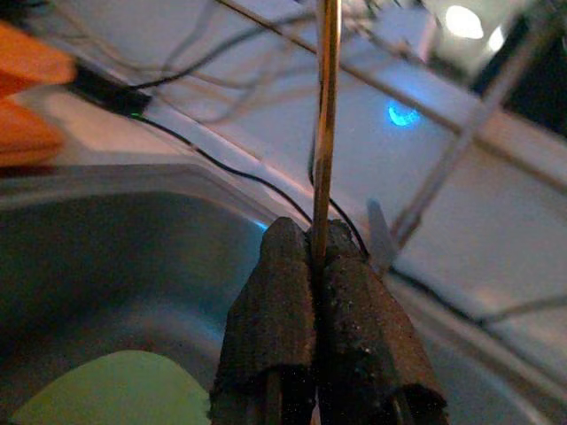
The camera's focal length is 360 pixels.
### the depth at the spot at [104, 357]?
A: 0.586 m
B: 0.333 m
B: 0.333 m

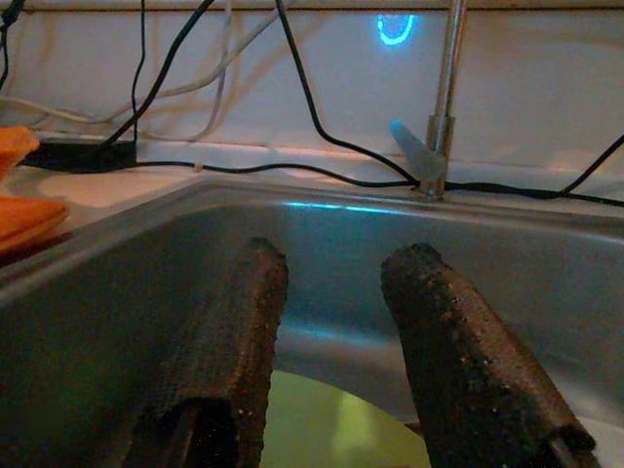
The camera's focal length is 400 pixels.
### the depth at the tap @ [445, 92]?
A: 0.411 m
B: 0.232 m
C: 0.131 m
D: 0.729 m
A: 0.411 m

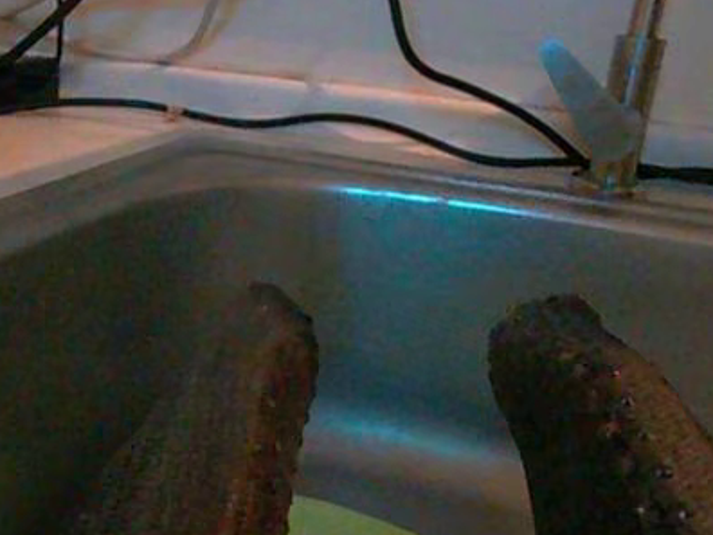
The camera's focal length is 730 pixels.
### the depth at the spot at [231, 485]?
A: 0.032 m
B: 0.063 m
B: 0.063 m

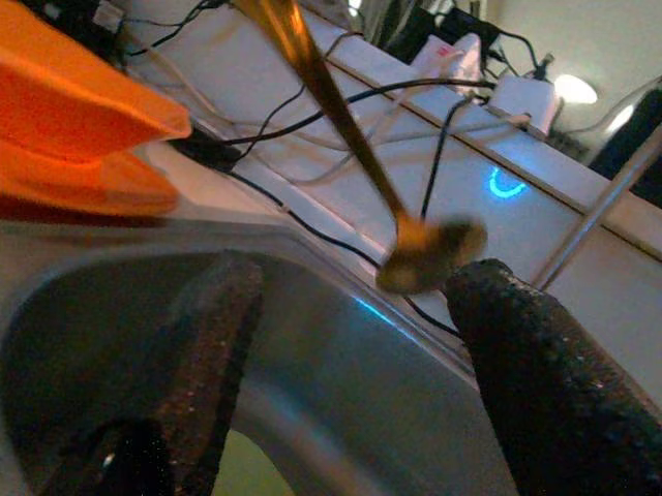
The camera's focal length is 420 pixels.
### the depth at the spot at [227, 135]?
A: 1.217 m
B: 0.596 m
B: 0.596 m

